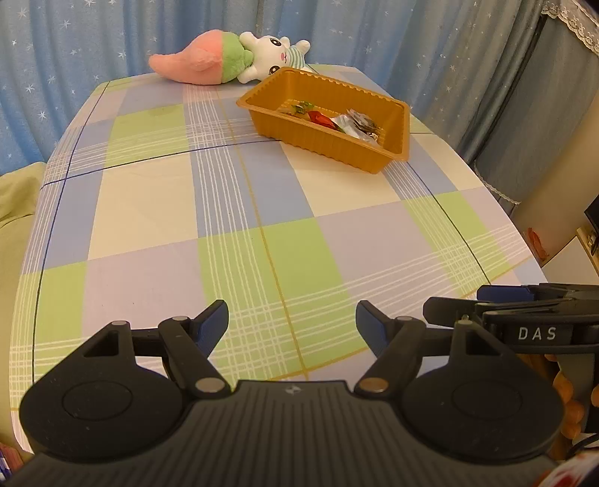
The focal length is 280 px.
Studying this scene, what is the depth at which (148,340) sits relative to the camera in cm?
8.5

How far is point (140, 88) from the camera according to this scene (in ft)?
1.80

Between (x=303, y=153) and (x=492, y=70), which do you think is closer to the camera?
(x=303, y=153)

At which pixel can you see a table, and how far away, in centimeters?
(224, 209), 35.4 centimeters

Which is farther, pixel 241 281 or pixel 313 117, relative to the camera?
pixel 313 117

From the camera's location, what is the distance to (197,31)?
667mm

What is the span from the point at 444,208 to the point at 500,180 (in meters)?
1.13

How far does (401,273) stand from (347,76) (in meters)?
0.64

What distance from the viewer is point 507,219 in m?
0.43

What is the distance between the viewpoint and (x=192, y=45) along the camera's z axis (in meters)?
0.49

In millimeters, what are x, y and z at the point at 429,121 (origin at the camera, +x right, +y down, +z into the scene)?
(721, -609, 1256)

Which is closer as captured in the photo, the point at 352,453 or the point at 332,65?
the point at 352,453

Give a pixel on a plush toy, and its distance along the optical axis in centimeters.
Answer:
(232, 56), 50.2 centimeters

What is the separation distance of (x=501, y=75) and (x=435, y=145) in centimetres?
98.7

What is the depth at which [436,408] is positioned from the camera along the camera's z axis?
0.156 feet

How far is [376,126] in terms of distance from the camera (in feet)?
1.61

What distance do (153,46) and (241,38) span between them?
1.047 feet

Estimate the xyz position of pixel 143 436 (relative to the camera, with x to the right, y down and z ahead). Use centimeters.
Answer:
(-3.0, 4.0, 4.0)

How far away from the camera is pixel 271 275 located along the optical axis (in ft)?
1.00
